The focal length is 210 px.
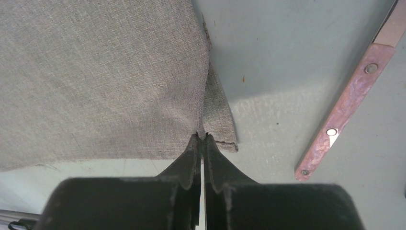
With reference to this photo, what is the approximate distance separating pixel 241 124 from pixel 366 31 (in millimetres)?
97

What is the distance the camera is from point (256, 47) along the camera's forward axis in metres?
0.131

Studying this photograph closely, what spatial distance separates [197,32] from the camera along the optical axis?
0.444 ft

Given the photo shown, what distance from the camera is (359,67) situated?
11.3cm

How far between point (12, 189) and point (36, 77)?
0.384m

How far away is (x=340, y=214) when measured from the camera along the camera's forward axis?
0.030 m

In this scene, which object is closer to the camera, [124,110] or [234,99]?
[234,99]

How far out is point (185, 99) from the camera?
0.162 meters

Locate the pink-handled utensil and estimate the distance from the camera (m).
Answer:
(351, 93), 0.121 m

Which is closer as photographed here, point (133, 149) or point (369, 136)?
point (369, 136)

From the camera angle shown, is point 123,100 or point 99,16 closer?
point 99,16

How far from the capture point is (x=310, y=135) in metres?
0.155

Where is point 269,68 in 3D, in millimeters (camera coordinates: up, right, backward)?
(31, 43, -137)

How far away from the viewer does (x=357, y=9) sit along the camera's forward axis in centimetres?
10.6

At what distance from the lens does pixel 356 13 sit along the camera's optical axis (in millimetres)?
107

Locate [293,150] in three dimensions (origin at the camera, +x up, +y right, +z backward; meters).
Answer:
(-0.029, 0.072, -0.168)

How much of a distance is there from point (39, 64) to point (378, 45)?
0.857 ft

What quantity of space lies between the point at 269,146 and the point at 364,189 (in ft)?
0.282
